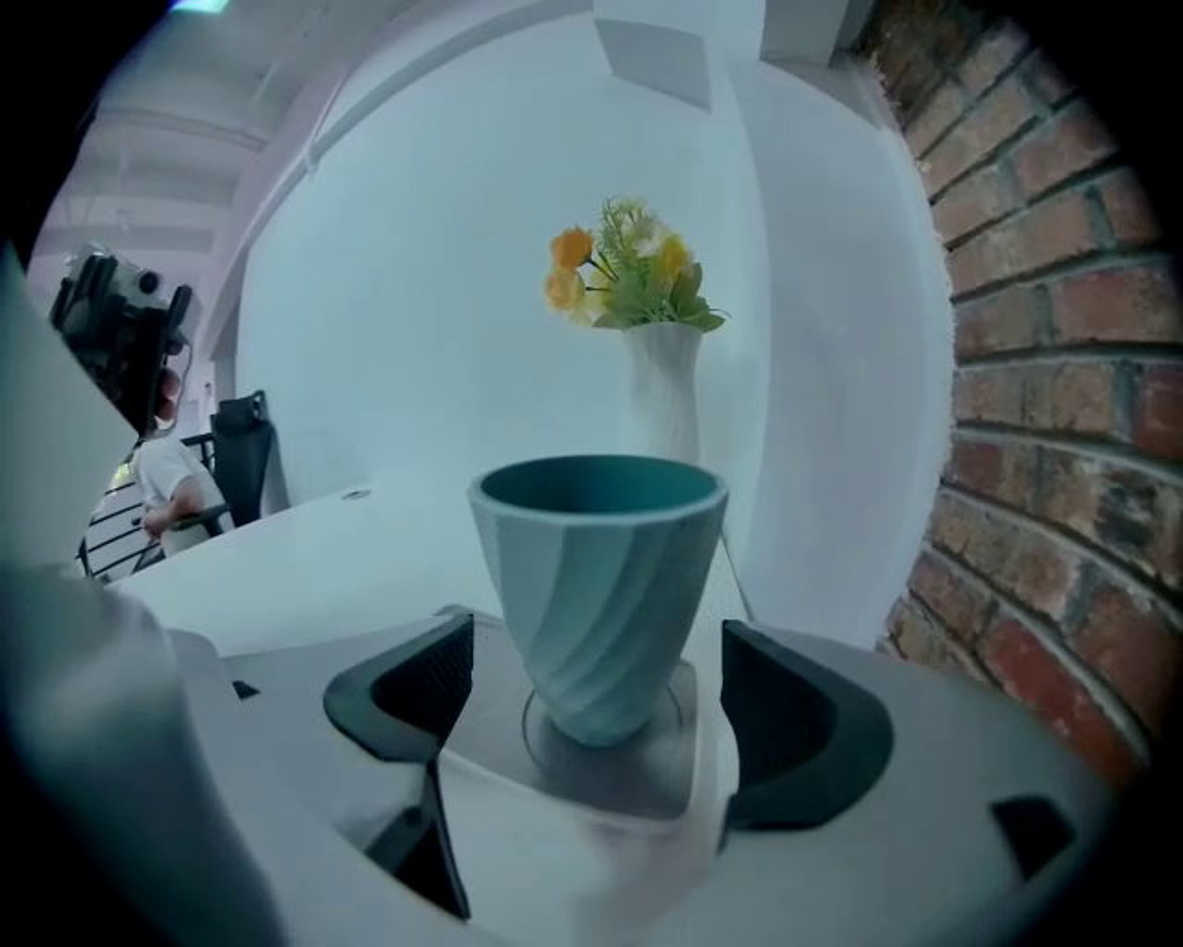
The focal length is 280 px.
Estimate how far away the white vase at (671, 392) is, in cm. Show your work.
True span ≈ 6.1 cm
Opposite edges: (629, 391), (694, 393)
Span in the image = √((694 − 629)² + (393 − 391)²) = 65 px
Distance from the camera = focal length × true span / span in the image = 280 × 6.1 / 65 = 26.3 cm
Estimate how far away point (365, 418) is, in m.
0.554
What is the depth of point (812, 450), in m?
0.217
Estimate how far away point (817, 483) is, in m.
0.220
